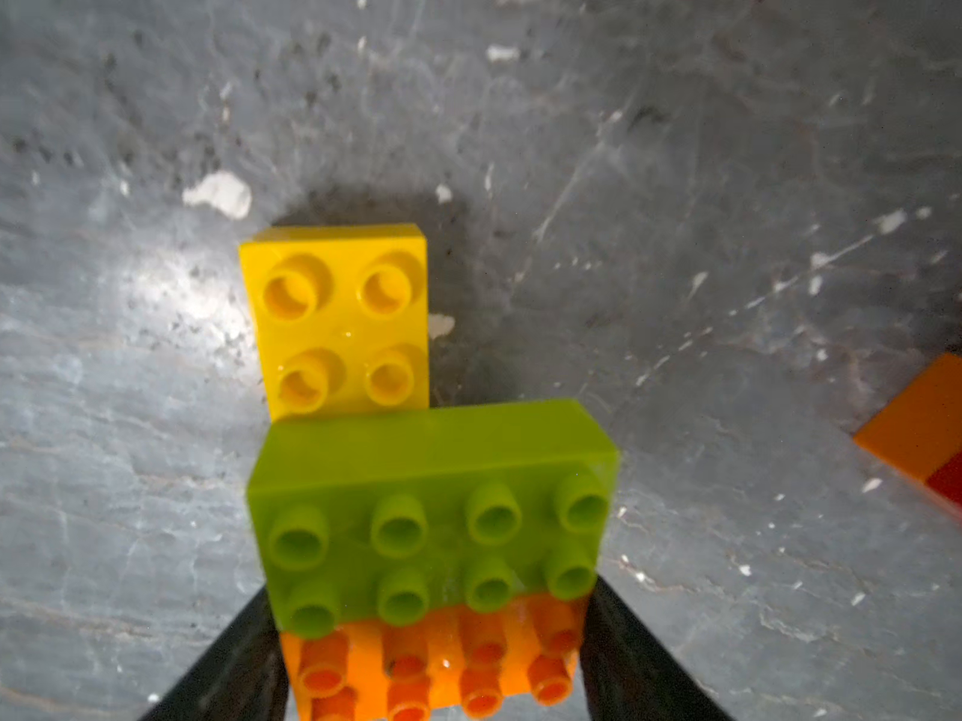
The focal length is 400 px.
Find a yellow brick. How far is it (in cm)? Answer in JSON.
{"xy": [341, 318], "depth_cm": 7.4}
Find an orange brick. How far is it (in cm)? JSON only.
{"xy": [436, 667], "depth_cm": 8.9}
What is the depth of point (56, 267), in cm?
8.4
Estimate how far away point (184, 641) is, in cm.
13.2
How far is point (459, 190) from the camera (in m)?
0.086
